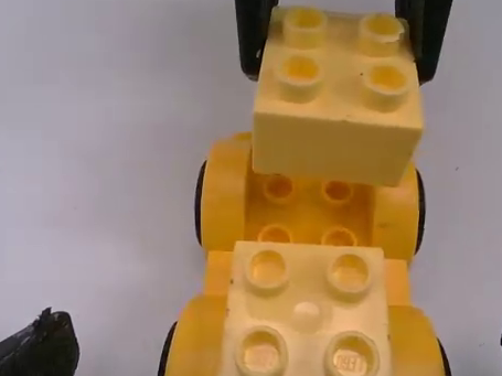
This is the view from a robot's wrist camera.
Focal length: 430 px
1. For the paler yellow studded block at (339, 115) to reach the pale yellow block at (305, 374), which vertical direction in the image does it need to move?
Down.
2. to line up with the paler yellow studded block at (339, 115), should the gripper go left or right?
Right.
